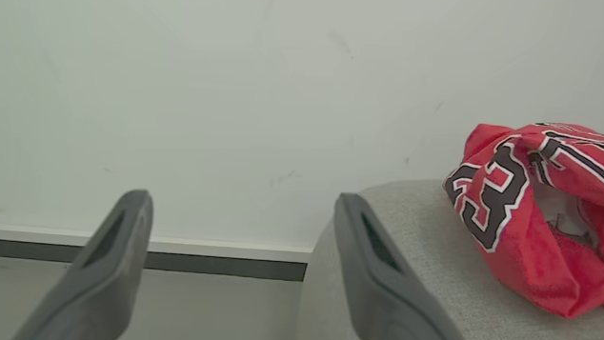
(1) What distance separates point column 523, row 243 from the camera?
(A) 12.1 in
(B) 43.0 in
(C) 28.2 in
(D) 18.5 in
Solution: (A)
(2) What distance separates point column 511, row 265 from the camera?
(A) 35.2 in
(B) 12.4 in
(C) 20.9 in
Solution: (B)
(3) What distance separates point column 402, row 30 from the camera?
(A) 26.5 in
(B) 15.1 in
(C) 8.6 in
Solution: (A)
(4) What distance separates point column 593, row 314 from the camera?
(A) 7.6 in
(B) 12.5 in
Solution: (B)
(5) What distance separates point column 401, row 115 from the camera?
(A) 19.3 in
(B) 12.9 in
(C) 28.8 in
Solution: (C)
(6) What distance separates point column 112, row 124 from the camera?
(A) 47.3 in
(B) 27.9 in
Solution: (B)
